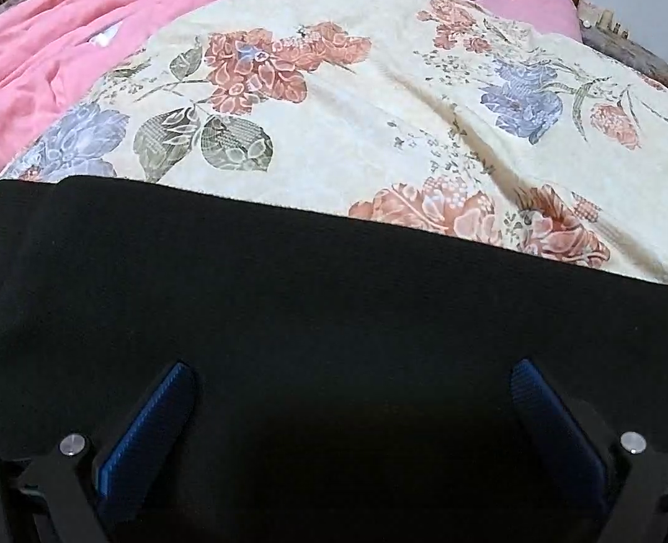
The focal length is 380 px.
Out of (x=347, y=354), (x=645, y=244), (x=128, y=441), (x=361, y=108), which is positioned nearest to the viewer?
(x=128, y=441)

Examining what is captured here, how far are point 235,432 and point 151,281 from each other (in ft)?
0.154

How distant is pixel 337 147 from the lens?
175 millimetres

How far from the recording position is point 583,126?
0.197 meters

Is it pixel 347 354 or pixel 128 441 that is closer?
pixel 128 441

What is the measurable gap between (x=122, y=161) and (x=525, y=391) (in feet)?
0.644

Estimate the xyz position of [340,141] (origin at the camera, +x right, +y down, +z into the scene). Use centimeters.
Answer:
(0.3, -6.3, 17.8)

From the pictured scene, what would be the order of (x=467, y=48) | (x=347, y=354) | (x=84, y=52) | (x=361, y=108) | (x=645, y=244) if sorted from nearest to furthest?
(x=347, y=354) < (x=645, y=244) < (x=361, y=108) < (x=467, y=48) < (x=84, y=52)

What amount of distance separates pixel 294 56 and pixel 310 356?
0.210m

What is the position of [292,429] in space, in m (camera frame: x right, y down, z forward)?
(-0.010, 0.038, 0.087)

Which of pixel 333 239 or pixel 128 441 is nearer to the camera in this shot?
pixel 128 441

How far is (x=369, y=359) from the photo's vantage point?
93mm

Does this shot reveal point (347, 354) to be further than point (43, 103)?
No

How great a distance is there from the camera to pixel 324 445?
3.36 inches

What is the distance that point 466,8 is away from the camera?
0.338m

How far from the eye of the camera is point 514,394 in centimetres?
9.0

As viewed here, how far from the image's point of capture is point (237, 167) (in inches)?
6.64

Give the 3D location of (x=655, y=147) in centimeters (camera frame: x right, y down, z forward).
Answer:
(23.1, -8.8, 19.3)

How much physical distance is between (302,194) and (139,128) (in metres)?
0.107

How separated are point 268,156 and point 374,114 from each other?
0.063 meters

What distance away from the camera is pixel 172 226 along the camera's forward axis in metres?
0.106

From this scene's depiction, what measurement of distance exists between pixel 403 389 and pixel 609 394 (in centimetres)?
6.5

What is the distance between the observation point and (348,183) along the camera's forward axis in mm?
163
